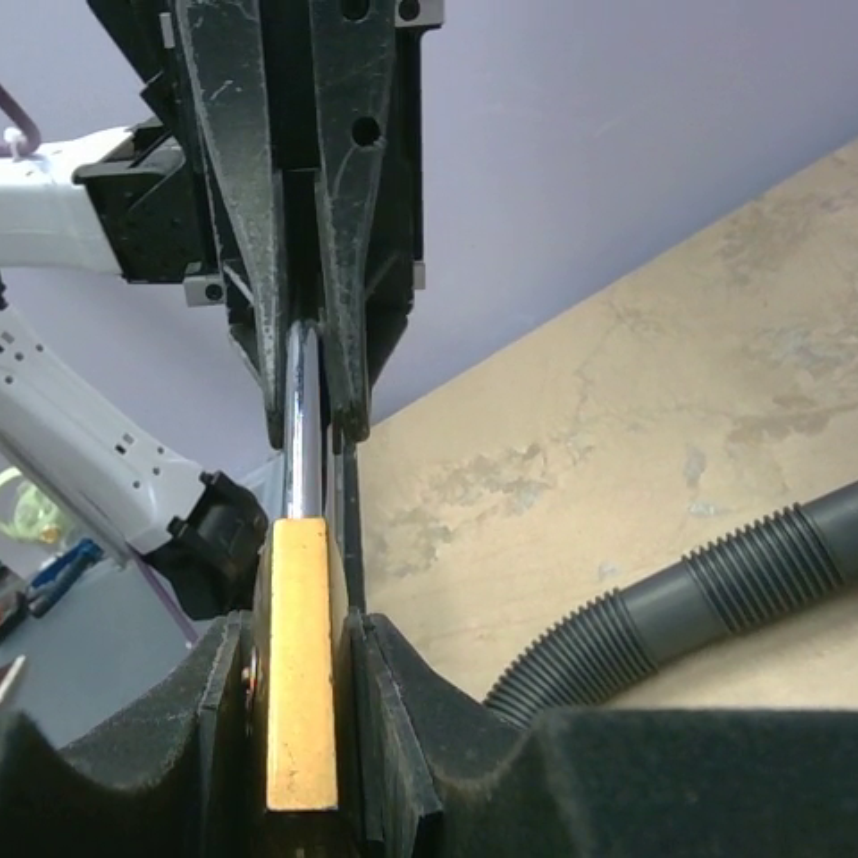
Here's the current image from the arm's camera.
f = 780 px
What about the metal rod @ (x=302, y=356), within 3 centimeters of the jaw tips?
nope

